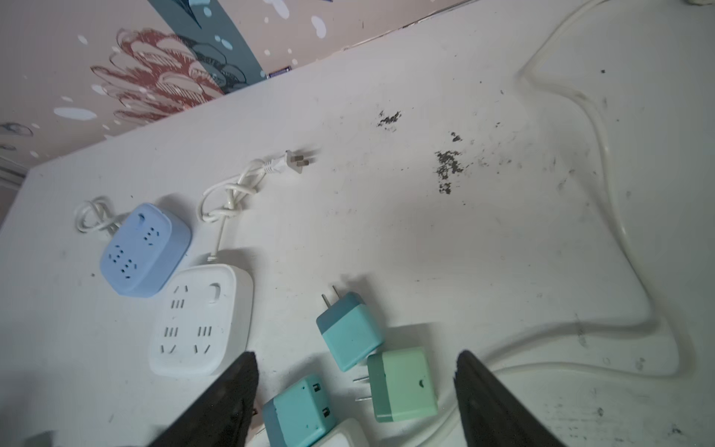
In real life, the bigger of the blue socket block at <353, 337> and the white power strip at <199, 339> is the white power strip.
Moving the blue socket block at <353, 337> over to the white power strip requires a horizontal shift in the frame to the left.
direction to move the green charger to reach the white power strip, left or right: left
